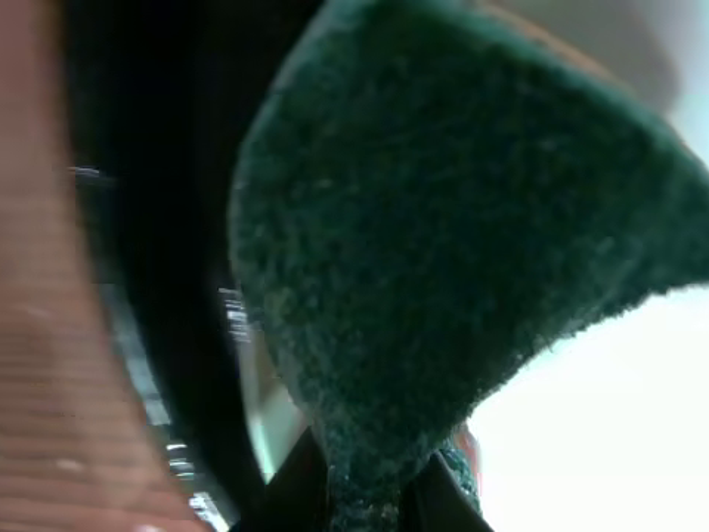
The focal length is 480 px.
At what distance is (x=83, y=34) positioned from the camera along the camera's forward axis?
3.58 inches

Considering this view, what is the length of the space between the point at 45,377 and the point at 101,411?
0.054 ft

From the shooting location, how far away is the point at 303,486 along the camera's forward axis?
0.211 feet

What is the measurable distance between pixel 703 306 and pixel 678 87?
0.145 ft

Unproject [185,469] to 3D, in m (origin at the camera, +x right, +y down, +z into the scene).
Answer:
(-0.046, 0.055, 0.131)

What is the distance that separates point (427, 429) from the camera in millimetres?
74

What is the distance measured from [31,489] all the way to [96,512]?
0.77 inches

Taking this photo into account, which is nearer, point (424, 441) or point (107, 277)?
point (424, 441)

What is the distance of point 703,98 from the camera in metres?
0.083

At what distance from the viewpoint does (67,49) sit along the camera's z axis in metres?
0.093

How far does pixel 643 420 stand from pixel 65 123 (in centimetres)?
14.1

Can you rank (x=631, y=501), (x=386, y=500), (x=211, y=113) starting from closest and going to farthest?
(x=386, y=500) < (x=211, y=113) < (x=631, y=501)

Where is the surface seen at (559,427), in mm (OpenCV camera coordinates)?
(47, 37, 110)

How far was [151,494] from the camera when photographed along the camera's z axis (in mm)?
136

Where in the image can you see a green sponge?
[461,253]

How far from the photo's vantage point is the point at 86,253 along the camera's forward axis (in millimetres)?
109

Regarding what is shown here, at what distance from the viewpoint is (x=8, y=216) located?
10.8 centimetres

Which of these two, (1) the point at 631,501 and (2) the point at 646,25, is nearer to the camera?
(2) the point at 646,25
